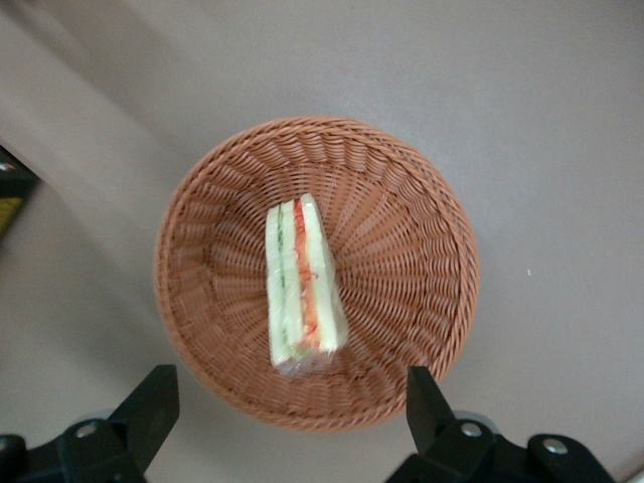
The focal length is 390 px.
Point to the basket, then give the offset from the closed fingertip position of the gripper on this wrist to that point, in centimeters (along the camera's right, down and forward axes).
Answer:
[423,252], offset (10.7, -4.7, 21.4)

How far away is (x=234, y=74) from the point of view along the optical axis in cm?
37.6

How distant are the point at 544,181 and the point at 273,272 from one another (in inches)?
10.56

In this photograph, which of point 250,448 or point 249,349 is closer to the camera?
point 249,349

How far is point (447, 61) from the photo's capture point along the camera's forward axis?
0.357 meters

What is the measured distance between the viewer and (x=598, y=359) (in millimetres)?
395

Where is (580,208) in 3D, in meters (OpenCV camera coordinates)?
(0.243, -0.036, 0.369)

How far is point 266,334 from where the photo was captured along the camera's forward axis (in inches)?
16.10

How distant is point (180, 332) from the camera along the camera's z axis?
376 mm

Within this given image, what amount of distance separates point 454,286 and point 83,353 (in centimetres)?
41.7

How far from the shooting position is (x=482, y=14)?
34.7 cm

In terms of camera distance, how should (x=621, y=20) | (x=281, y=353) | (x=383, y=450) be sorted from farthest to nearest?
(x=383, y=450) > (x=621, y=20) > (x=281, y=353)

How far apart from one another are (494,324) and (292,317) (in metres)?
0.224

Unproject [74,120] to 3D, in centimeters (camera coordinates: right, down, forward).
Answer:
(-25.7, -13.0, 39.9)

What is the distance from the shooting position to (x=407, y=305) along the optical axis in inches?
15.38

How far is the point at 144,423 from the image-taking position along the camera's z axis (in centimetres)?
12.1

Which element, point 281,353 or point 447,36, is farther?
point 447,36

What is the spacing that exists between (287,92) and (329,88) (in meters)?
0.041
